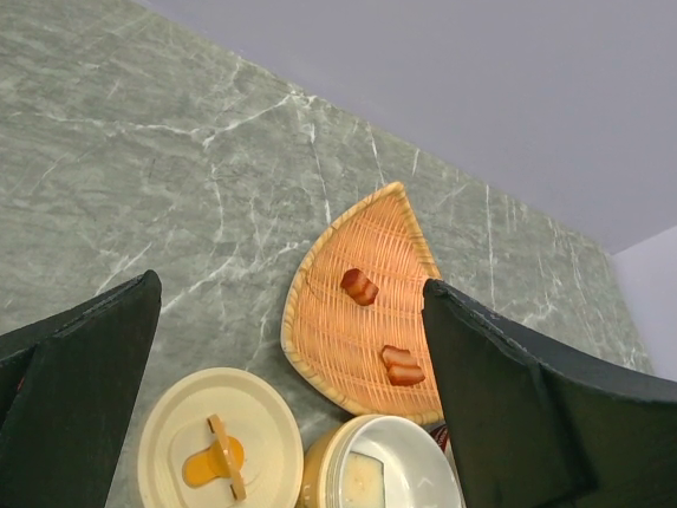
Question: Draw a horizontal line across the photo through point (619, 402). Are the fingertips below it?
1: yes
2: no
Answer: 2: no

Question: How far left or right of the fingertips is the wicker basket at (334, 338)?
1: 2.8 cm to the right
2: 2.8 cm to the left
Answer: 1: 2.8 cm to the right

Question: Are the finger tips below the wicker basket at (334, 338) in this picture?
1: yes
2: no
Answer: 2: no

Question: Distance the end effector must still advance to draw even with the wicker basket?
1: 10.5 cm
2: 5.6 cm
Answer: 1: 10.5 cm

